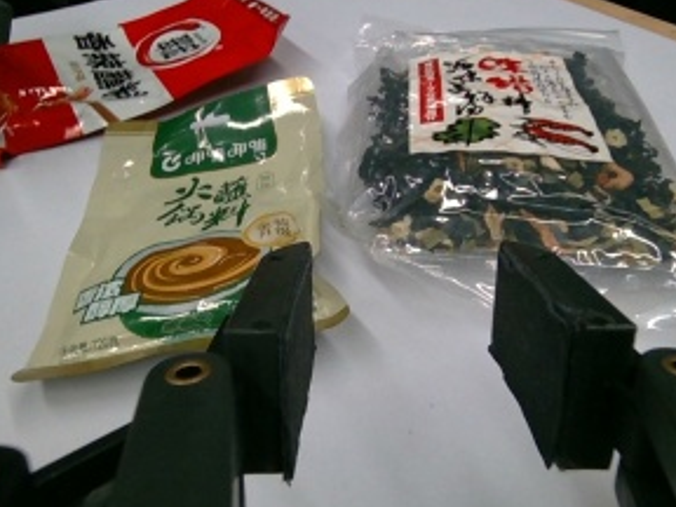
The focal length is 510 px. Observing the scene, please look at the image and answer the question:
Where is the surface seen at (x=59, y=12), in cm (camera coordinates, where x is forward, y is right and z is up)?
(45.3, -24.3, 21.1)

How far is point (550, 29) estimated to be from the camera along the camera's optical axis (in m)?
0.369

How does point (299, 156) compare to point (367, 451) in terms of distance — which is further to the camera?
point (299, 156)

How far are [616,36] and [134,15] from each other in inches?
15.45

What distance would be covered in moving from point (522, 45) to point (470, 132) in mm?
130

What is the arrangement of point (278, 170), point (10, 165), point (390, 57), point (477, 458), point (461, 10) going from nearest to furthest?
point (477, 458) < point (278, 170) < point (10, 165) < point (390, 57) < point (461, 10)

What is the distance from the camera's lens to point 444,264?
215mm

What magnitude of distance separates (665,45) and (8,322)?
459 mm

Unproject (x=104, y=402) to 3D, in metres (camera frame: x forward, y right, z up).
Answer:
(0.199, -0.089, -0.057)

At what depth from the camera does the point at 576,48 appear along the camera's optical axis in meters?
0.344

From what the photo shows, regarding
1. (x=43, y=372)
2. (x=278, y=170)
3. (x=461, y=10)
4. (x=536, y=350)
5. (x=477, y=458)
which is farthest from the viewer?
(x=461, y=10)

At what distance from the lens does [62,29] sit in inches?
16.94

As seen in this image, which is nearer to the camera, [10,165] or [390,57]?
[10,165]

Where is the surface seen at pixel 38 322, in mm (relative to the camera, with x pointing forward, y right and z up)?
(227, -130, -30)

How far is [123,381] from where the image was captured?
0.672 ft

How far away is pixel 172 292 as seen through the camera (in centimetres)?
21.2

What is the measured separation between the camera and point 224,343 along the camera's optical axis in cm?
7.5

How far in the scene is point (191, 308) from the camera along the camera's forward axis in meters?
0.205

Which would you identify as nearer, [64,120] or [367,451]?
[367,451]

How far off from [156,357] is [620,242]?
0.657 ft

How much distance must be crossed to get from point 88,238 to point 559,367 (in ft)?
0.810

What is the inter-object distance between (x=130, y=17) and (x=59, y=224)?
0.848ft

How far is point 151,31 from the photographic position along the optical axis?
0.402 metres
